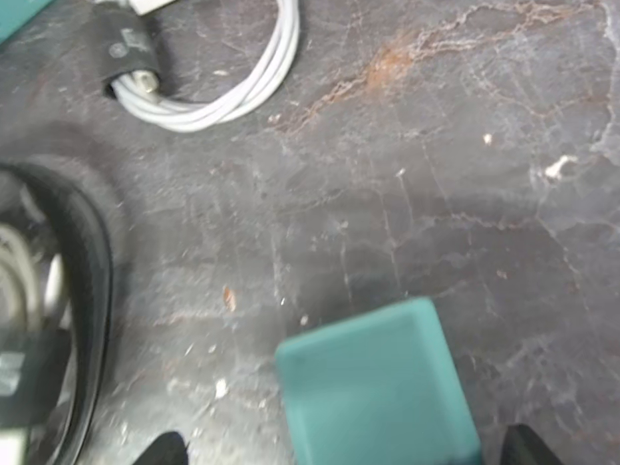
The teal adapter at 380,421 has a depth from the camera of 0.100 m.
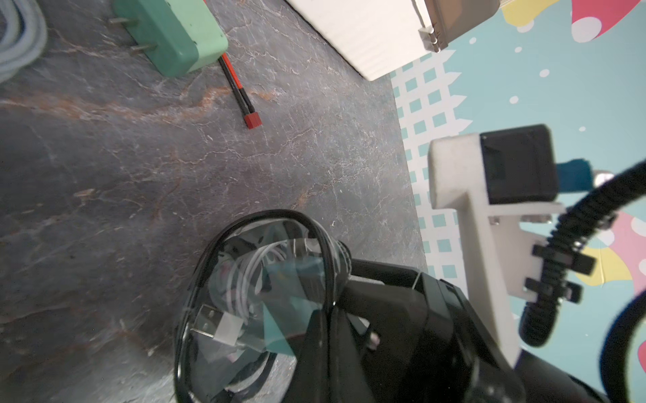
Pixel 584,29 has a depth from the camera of 0.444 m.
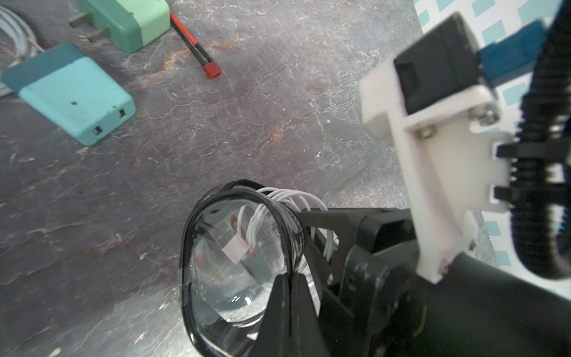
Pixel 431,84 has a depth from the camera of 0.080 m.
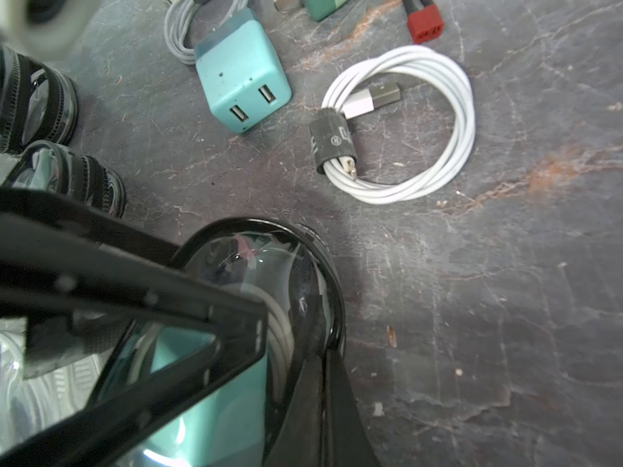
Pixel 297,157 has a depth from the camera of 0.137 m.
